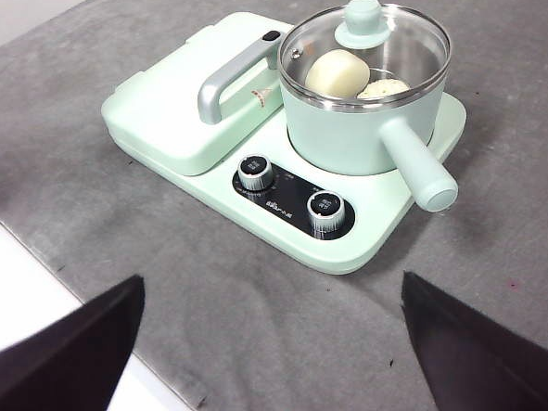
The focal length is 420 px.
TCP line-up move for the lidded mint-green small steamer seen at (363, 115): Right 75 millimeters; up 2 millimeters
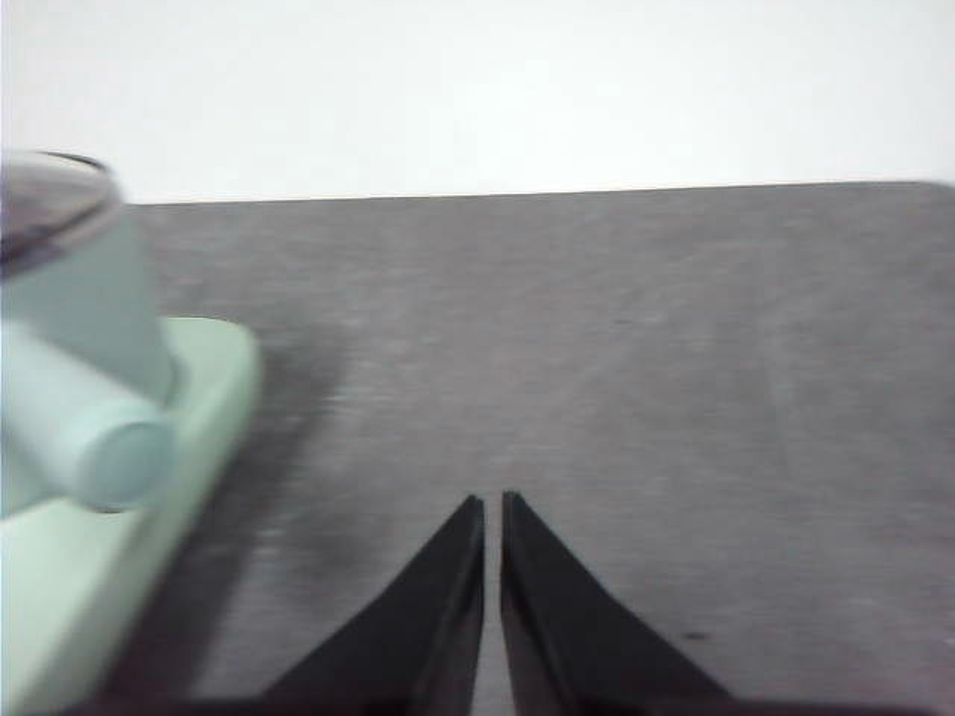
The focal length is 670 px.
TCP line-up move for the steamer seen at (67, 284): Left 144 millimeters; up 12 millimeters
